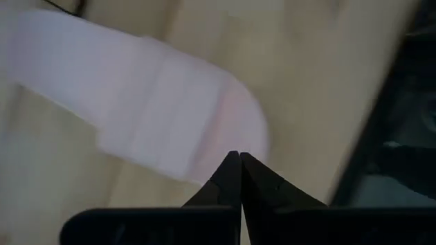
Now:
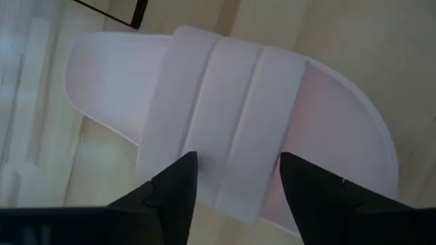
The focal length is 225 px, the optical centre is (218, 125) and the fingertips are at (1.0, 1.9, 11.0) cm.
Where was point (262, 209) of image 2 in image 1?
[187, 169]
